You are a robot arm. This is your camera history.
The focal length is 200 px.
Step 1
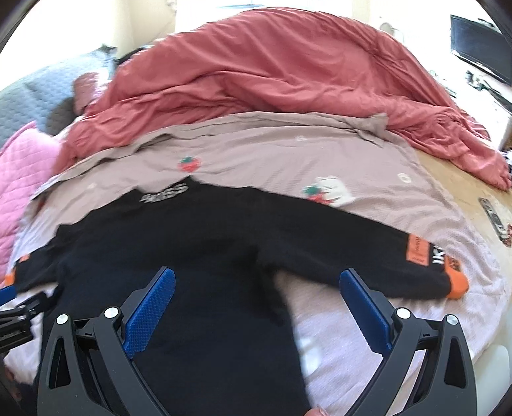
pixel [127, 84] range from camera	49.7 centimetres
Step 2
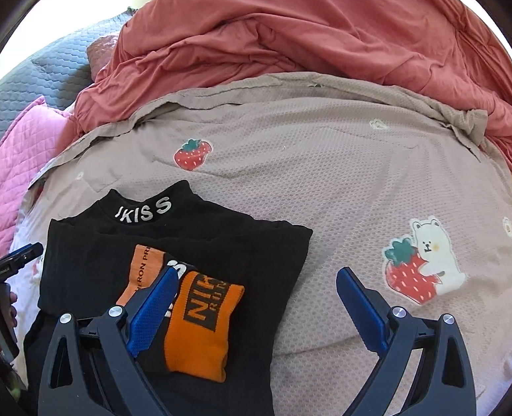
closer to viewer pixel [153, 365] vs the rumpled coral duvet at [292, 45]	pixel [153, 365]
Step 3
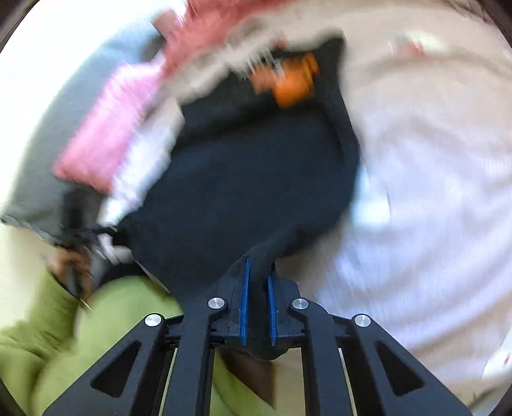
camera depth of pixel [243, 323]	7.0 centimetres
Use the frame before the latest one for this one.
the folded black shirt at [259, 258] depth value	16.2 centimetres
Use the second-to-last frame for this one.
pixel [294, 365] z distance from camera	11.5 centimetres
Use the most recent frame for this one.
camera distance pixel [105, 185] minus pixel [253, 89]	36.9 centimetres
